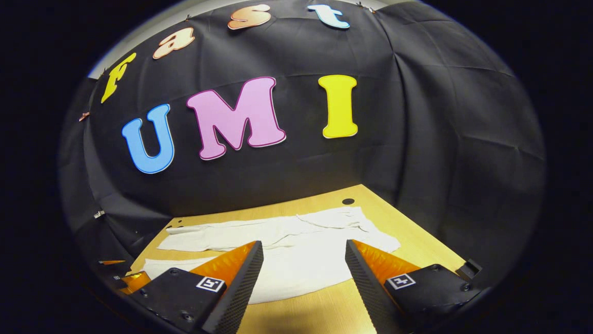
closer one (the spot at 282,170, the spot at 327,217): the spot at 327,217
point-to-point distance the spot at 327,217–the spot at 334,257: 20.6 cm
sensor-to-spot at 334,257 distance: 36.3 cm
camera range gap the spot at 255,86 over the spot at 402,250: 20.2 cm
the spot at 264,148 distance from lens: 60.5 cm
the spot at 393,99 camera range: 62.8 cm
